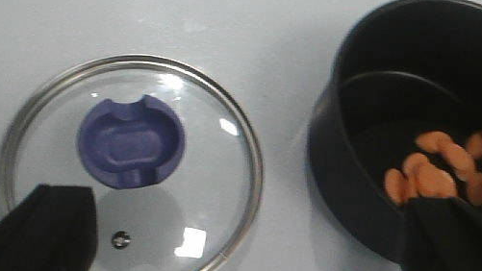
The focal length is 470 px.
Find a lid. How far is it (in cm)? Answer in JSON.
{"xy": [138, 128], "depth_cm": 29.1}
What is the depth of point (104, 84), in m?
0.354
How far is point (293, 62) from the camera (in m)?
0.387
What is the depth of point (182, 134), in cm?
28.6
